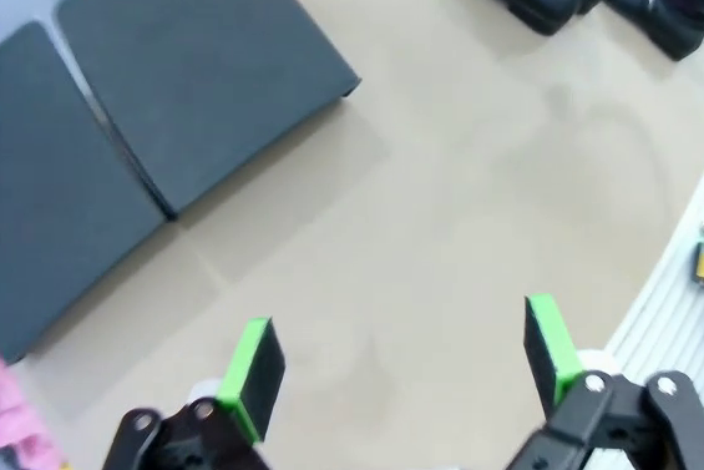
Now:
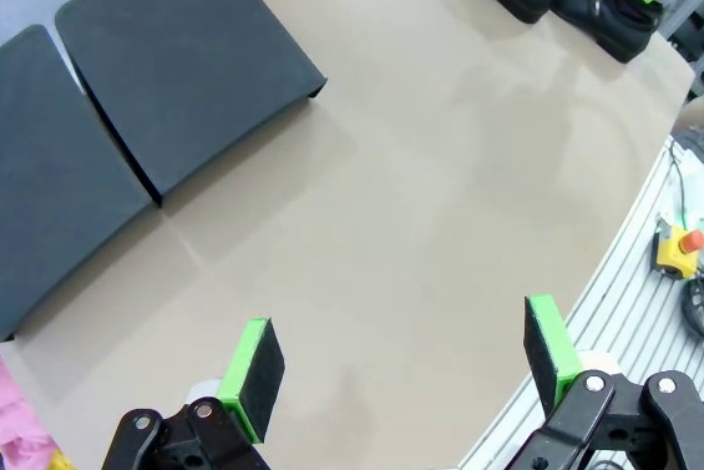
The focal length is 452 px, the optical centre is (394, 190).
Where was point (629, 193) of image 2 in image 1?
[678, 206]
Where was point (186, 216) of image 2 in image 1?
[203, 230]
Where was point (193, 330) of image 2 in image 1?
[212, 356]
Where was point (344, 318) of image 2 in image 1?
[374, 345]
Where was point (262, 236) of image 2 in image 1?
[287, 253]
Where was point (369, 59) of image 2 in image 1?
[407, 52]
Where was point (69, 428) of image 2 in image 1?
[82, 451]
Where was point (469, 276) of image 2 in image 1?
[509, 299]
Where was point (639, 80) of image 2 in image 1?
[691, 79]
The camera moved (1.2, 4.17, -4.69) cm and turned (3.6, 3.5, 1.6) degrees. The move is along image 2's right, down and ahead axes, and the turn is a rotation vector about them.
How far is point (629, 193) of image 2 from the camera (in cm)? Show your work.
Same point in image 1: (678, 206)
Lens distortion: too large to triangulate
Estimated depth ≈ 61.2 cm
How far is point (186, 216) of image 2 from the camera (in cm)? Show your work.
Same point in image 1: (203, 230)
Lens distortion: too large to triangulate
Estimated depth ≈ 44.0 cm
